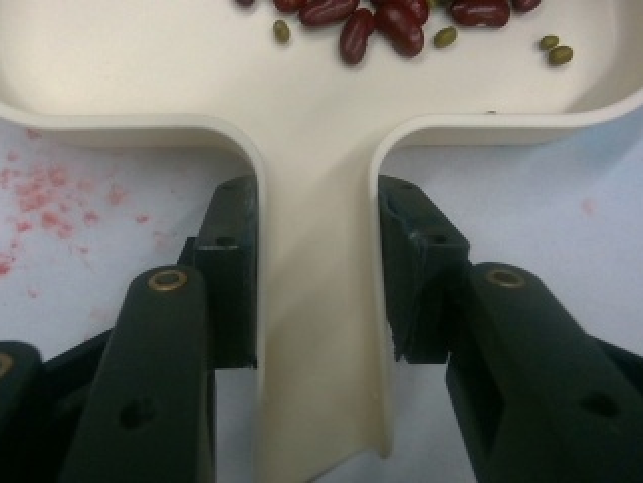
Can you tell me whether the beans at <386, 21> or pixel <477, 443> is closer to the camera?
pixel <477, 443>
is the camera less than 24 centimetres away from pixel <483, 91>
yep
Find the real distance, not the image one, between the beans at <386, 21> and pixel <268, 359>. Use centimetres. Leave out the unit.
8.5
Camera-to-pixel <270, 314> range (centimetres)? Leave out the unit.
9.5
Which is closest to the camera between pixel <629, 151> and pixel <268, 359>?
pixel <268, 359>
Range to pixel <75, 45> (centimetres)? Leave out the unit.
10.4
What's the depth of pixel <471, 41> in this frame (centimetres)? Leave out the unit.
11.3
